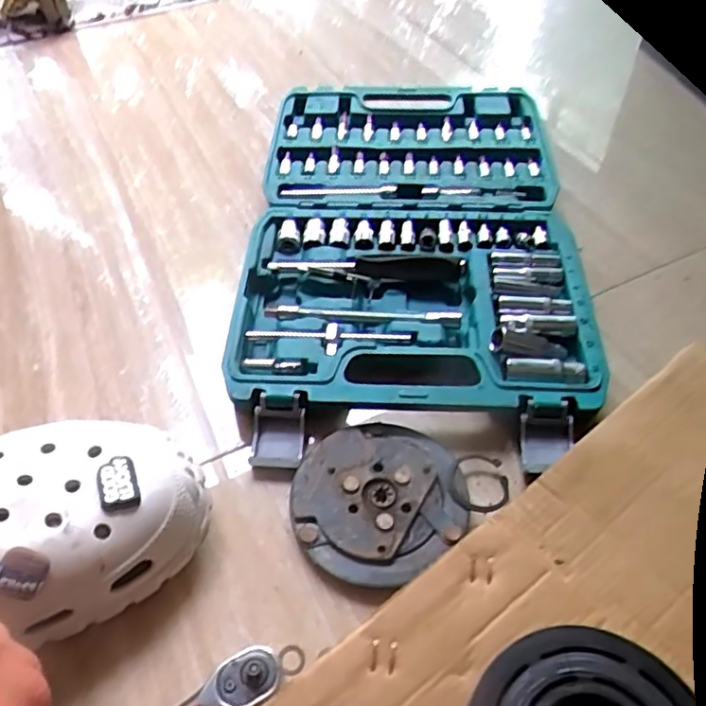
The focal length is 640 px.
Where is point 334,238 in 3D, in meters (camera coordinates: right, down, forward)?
(-0.015, -0.091, 0.502)

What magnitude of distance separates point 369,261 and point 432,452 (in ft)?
0.537

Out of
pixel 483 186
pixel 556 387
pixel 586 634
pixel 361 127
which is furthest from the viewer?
pixel 361 127

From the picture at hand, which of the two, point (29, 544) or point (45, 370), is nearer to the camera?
point (29, 544)

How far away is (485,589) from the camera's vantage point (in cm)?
33.2

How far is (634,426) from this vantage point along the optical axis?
1.259ft

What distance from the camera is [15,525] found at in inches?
11.90

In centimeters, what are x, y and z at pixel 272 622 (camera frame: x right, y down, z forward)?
(-4.3, 14.3, 33.9)

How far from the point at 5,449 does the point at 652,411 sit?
373 mm

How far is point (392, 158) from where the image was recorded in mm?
578

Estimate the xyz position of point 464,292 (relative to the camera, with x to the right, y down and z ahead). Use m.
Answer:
(0.085, -0.046, 0.483)

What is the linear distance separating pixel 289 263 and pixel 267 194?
0.314 feet

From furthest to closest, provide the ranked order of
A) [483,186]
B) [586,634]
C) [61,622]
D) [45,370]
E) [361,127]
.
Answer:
[361,127], [483,186], [45,370], [61,622], [586,634]

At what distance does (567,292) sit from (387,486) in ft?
0.649

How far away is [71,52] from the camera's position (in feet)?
2.496

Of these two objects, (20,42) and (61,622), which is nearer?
(61,622)

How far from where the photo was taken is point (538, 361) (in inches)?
16.29

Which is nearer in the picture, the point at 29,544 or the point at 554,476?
the point at 29,544

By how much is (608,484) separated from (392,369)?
0.480 feet

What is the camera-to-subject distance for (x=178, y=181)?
595mm

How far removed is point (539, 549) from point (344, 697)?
12.9cm

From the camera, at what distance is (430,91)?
64.7 centimetres

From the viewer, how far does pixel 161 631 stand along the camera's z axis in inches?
13.17
